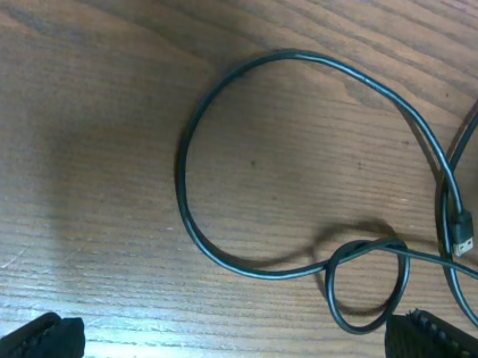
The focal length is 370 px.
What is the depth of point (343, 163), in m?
0.22
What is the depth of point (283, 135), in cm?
20.4
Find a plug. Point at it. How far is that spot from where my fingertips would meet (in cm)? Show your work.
Where the fingertips would meet: at (231, 335), depth ≈ 9.5 cm
Plug: at (461, 225), depth ≈ 22.8 cm
Forward = object depth - fingertip depth = 22.8 - 9.5 = 13.3 cm
Right of the fingertips ≈ 14.2 cm
Down from the fingertips ≈ -2.1 cm
Total distance = √(forward² + right² + down²) = √(13.3² + 14.2² + (-2.1)²) = 19.6 cm
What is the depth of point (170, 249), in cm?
18.5
